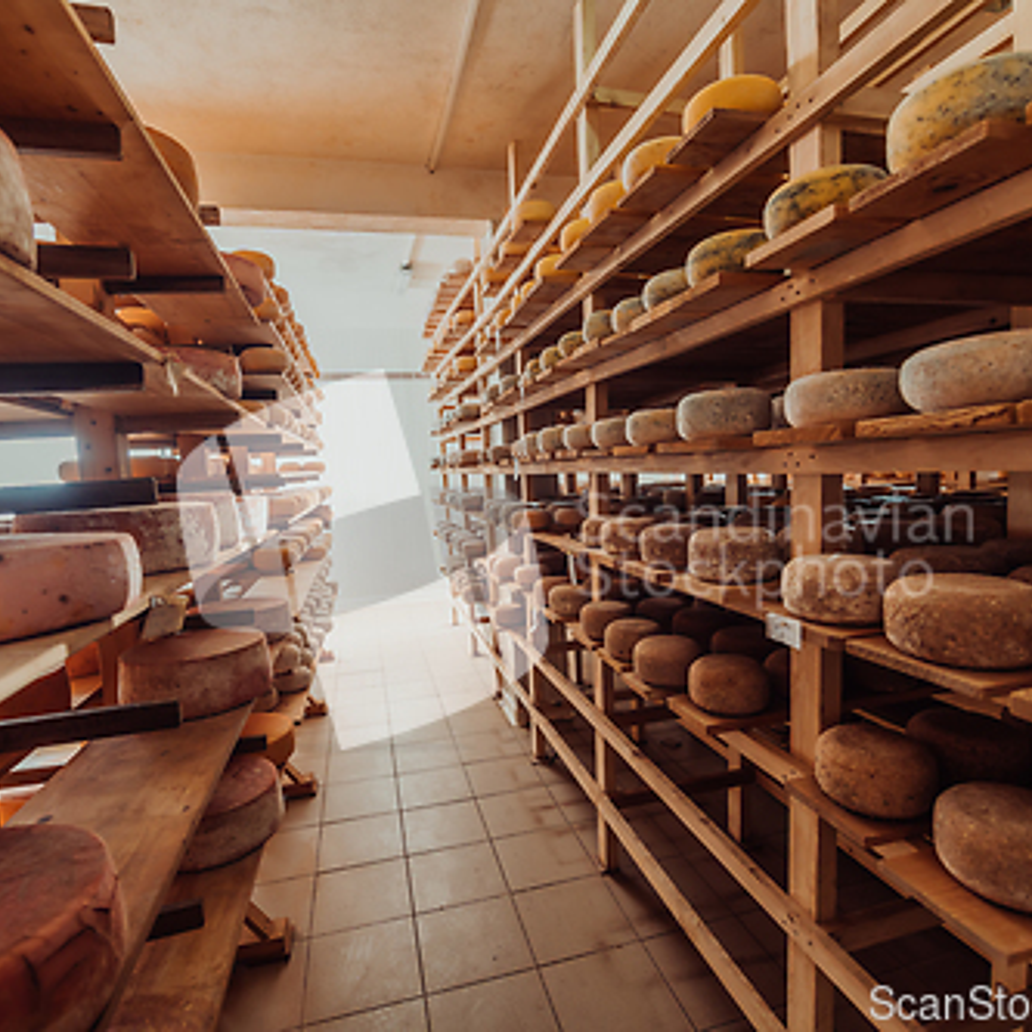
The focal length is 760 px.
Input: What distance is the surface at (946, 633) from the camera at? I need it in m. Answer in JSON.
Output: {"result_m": 1.09}
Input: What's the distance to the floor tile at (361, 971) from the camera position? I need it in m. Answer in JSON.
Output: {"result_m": 1.79}
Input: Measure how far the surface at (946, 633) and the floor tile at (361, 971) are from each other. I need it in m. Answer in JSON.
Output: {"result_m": 1.51}
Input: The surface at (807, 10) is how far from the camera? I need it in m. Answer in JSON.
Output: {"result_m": 1.35}
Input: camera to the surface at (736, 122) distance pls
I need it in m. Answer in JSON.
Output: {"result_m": 1.42}
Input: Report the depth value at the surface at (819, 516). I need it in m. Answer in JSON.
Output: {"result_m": 1.39}
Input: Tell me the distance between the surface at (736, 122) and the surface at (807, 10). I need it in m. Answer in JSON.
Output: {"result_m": 0.20}
